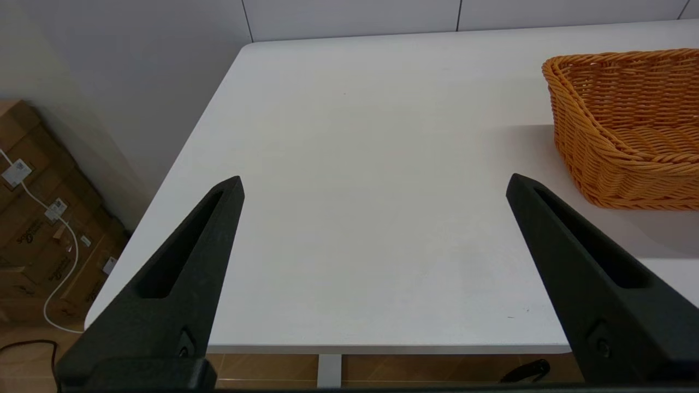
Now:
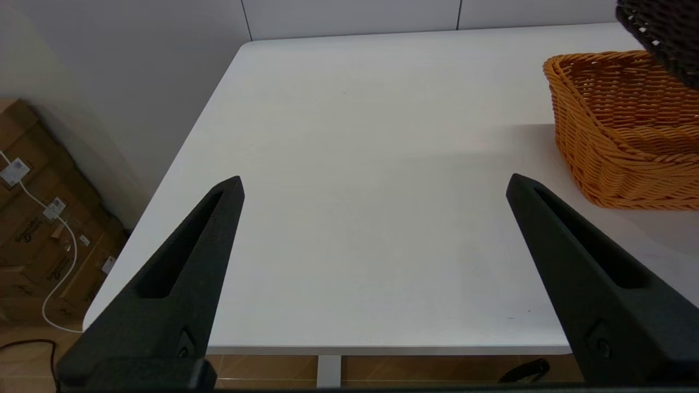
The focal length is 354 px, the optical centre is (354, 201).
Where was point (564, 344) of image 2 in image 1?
[564, 343]
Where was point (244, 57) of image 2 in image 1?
[246, 59]
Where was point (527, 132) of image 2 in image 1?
[526, 133]
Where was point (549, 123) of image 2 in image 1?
[548, 124]
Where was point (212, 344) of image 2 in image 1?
[212, 343]
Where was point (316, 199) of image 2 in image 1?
[316, 200]
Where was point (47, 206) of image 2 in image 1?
[49, 207]
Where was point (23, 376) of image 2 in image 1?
[25, 377]
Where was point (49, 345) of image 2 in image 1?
[50, 345]
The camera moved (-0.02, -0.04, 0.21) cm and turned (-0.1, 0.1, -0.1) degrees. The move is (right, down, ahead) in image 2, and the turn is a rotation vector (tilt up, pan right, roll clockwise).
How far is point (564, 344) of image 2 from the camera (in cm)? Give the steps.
In image 1: (564, 343)
Lens distortion: small
With the camera's turn undone = (564, 343) rotated by (0.1, -0.1, 0.1) degrees = (563, 343)
Shift in x = 563 − 564 = -1 px, too small to triangulate
Estimated depth ≈ 26.5 cm
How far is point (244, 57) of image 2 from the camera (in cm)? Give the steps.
In image 1: (246, 59)
Lens distortion: small
With the camera's turn undone = (246, 59) rotated by (0.1, -0.1, 0.1) degrees = (245, 58)
Shift in x = 245 − 244 = 1 px, too small to triangulate
Estimated depth ≈ 63.6 cm
